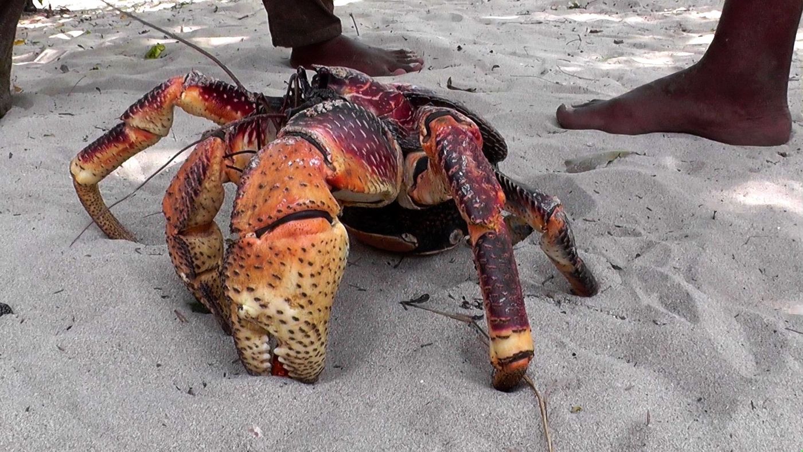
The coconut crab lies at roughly 673 millimeters from the camera.
